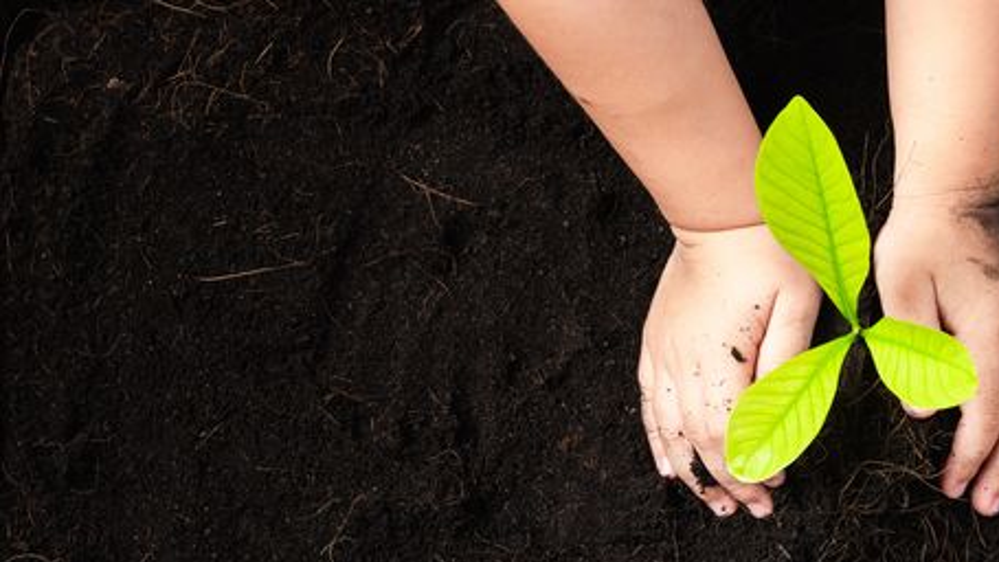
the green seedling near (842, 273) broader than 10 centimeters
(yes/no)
no
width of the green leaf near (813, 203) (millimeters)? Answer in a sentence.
The span of the green leaf near (813, 203) from edge to edge is 32 millimeters.
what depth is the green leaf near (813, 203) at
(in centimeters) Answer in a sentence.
The distance from the camera to the green leaf near (813, 203) is 82.1 centimeters.
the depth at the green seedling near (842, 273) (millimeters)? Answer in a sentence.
From the lens, the green seedling near (842, 273) is about 837 millimeters away.
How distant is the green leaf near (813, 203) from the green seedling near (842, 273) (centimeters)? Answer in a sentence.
Measured in 3D, the distance from the green seedling near (842, 273) to the green leaf near (813, 203) is 2.9 centimeters.
